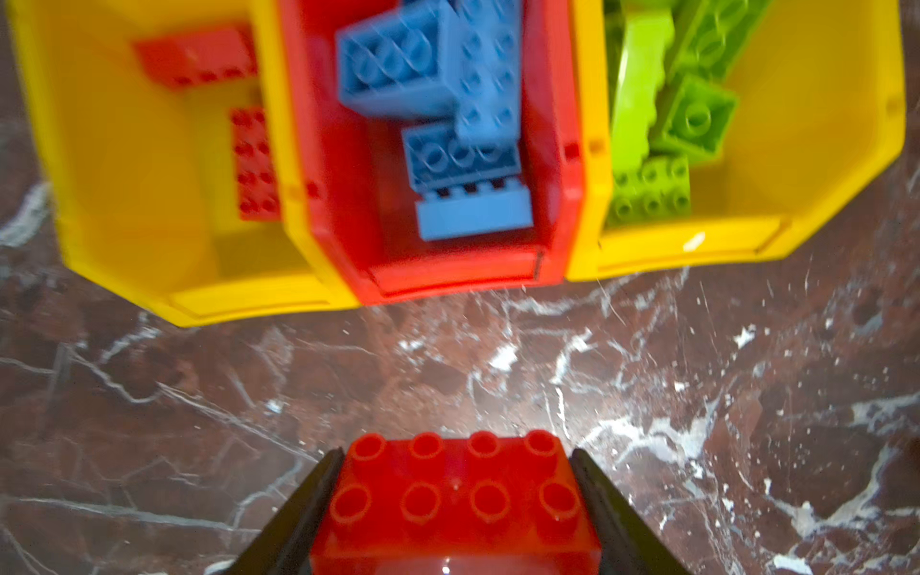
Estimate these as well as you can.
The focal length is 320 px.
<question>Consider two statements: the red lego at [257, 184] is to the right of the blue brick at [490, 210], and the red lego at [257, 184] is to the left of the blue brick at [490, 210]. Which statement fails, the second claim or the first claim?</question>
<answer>The first claim.</answer>
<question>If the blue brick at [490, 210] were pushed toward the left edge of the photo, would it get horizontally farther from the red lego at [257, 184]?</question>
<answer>No.</answer>
